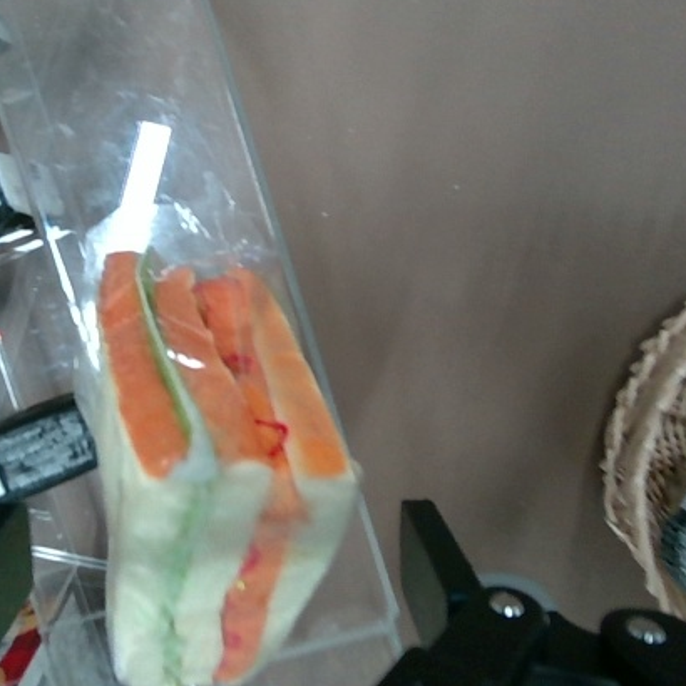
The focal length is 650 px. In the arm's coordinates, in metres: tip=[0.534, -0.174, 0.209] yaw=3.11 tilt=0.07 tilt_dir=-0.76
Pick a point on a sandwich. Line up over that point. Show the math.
Sandwich: at (220, 489)
Where the gripper would land: (221, 508)
Gap right in the picture ≈ 0.005 m
Gap up in the picture ≈ 0.020 m
Picture right, in the arm's axes = (cos(yaw), sin(yaw)) = (cos(3.11), sin(3.11)) = (-1.000, 0.032)
Picture up, in the arm's axes = (-sin(yaw), cos(yaw)) = (-0.032, -1.000)
Move = gap right × picture right + gap up × picture up = 0.005 × (-1.000, 0.032) + 0.020 × (-0.032, -1.000) = (-0.006, -0.020) m
New position = tip + move = (0.534, -0.174) + (-0.006, -0.020) = (0.528, -0.194) m
Distance to move = √((-0.006)² + (-0.020)²) = 0.021 m
Lined up to begin with (within 0.02 m)? 0.021 ≥ 0.02, so no
